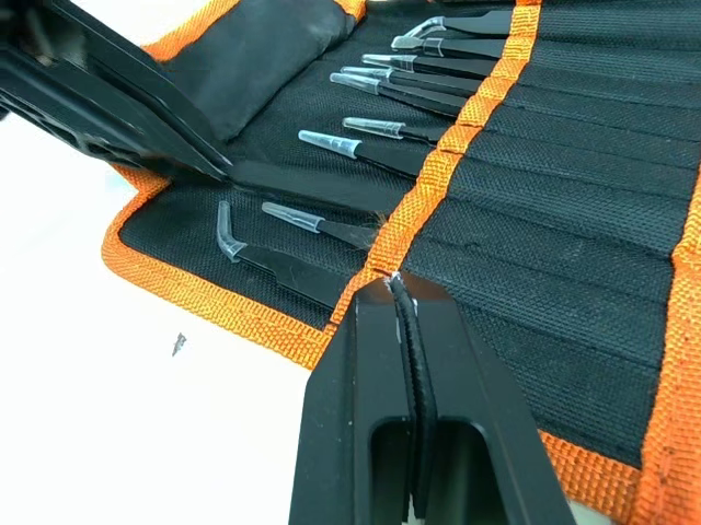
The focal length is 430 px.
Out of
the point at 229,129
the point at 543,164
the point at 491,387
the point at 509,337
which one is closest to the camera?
the point at 491,387

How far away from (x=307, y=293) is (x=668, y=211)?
0.090 metres

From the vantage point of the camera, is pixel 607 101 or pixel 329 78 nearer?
pixel 607 101

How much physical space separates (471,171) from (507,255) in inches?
1.16

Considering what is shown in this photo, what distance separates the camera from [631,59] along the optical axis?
0.455 feet

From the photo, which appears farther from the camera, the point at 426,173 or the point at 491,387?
the point at 426,173

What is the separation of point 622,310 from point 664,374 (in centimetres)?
1.5

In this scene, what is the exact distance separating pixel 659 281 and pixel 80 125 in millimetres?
153

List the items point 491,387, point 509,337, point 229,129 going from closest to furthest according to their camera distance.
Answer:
point 491,387 < point 509,337 < point 229,129

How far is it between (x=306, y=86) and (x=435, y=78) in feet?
0.180

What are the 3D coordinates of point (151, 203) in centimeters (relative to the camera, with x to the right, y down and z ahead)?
(-7.0, -1.9, 15.1)

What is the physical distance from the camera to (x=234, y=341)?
4.33 inches

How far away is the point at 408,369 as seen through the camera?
0.065 m

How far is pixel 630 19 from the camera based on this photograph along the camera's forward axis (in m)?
0.141

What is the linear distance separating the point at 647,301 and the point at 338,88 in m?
0.133

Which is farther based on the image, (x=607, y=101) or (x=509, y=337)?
(x=607, y=101)

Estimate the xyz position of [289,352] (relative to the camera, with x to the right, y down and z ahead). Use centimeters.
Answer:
(-1.4, 2.2, 10.3)

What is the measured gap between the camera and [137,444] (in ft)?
0.357

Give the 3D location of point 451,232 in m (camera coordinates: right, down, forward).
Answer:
(0.027, -0.007, 0.113)

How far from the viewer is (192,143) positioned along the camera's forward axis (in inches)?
5.37

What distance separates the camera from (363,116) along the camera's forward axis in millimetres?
156

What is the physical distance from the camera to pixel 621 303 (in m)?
0.092

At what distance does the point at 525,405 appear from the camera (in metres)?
0.062
